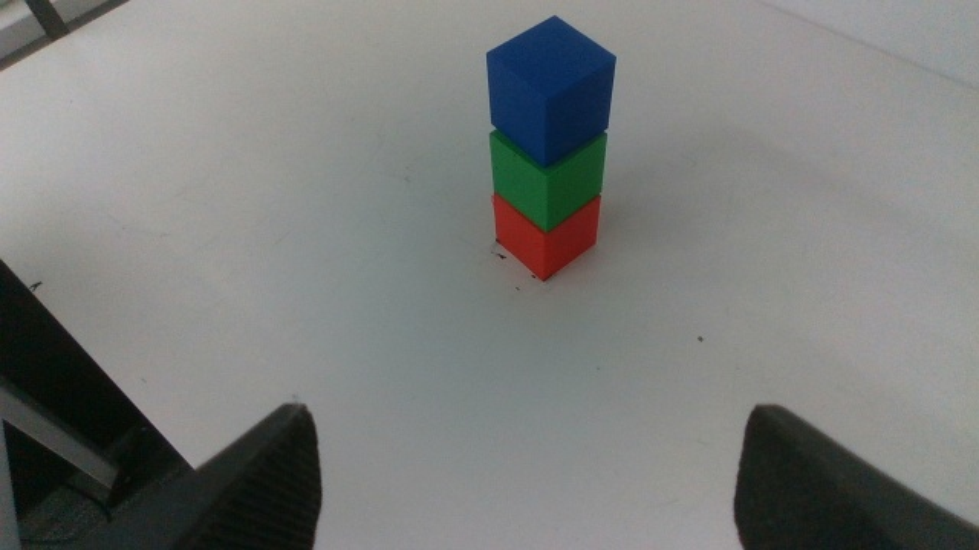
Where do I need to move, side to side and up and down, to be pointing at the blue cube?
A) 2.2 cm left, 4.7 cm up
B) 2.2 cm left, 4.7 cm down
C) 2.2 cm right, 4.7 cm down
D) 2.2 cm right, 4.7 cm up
D)
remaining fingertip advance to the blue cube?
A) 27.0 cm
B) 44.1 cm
A)
